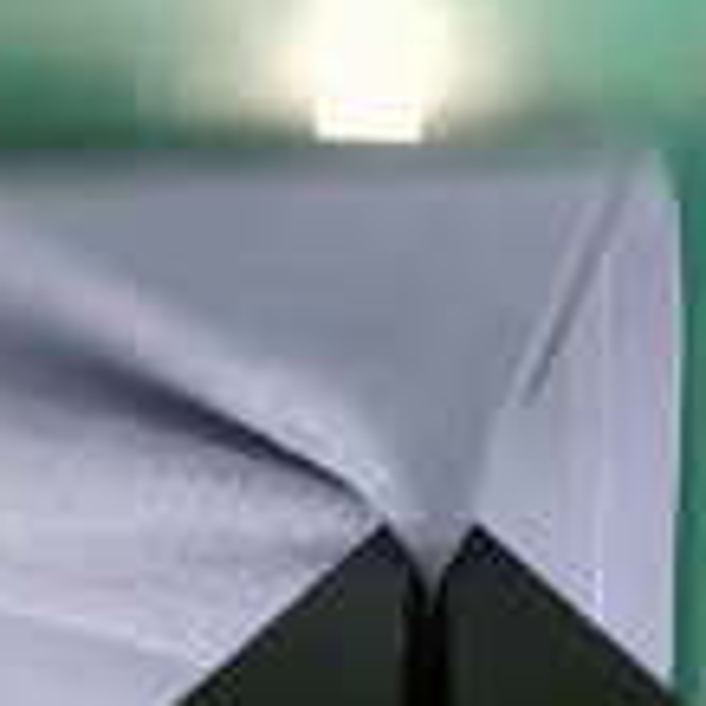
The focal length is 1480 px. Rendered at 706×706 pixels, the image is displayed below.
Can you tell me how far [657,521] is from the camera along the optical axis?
11.18 inches

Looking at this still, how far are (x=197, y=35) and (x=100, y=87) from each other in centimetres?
2.4

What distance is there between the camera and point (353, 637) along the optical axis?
131 mm

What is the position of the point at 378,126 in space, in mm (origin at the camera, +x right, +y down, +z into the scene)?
(5, -44, 286)

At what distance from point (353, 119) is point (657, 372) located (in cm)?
7.6

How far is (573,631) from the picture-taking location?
0.132m

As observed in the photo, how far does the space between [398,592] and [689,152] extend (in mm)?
152

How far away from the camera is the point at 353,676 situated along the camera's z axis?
12.3cm

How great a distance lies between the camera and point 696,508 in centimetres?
28.8

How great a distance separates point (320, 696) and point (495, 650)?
0.057ft

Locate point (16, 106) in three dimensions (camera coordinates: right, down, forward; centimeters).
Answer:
(-7.0, -5.1, 30.7)

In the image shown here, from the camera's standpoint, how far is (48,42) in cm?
30.2

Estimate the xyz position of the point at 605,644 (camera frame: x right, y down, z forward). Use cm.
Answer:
(2.2, 2.5, 12.9)

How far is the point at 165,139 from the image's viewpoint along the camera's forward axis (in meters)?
0.298

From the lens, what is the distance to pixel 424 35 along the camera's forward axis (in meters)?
0.280

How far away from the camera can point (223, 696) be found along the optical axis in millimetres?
120

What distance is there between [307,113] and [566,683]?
187mm
